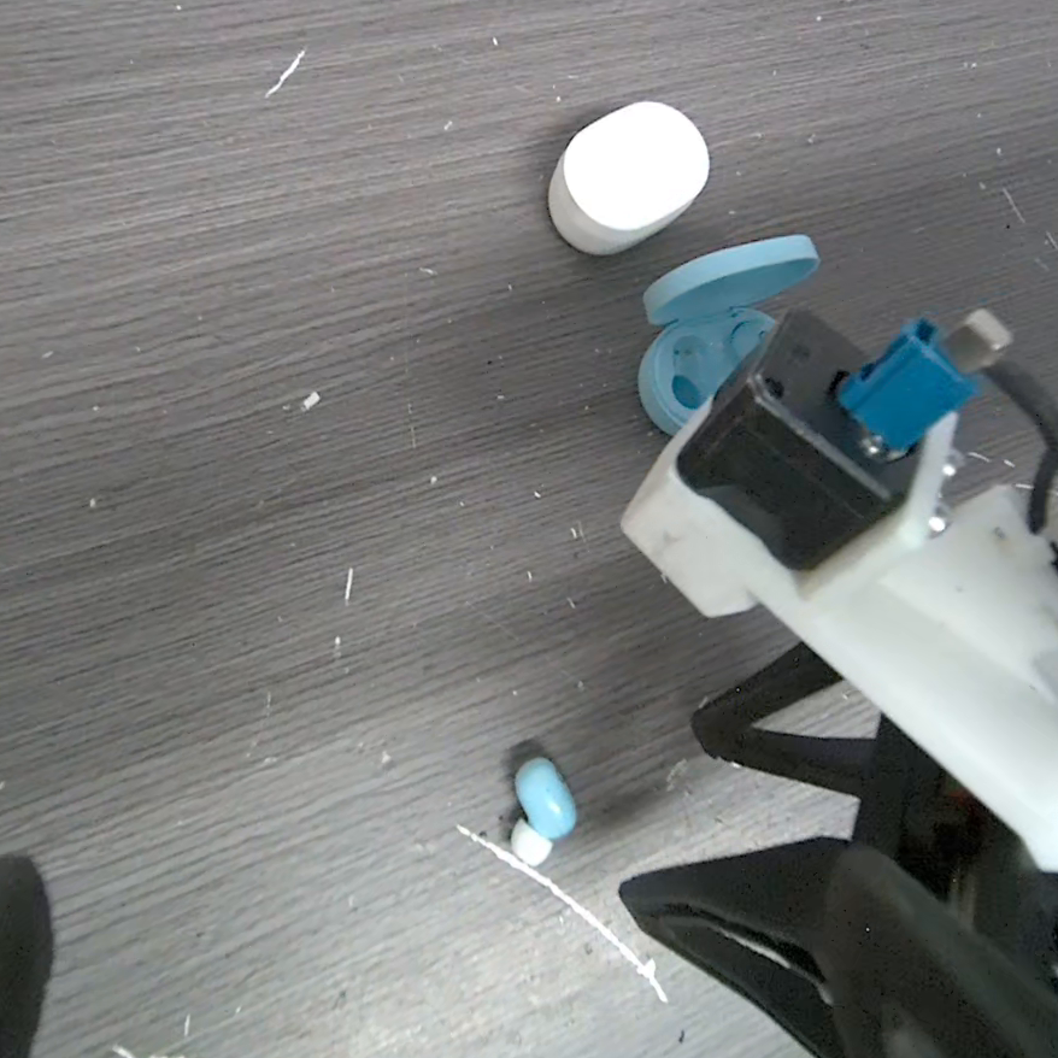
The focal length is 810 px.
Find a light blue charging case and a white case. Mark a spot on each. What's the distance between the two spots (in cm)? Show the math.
Light blue charging case: at (701, 356), depth ≈ 28.3 cm
White case: at (629, 175), depth ≈ 28.3 cm
Difference across the image ≈ 6.4 cm
Depth difference = 28.3 − 28.3 = 0.0 cm
Distance = √(difference across the image² + depth difference²) = √(6.4² + 0.0²) = 6.4 cm
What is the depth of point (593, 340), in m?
0.294
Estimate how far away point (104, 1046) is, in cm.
21.3
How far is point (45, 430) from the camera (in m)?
0.248
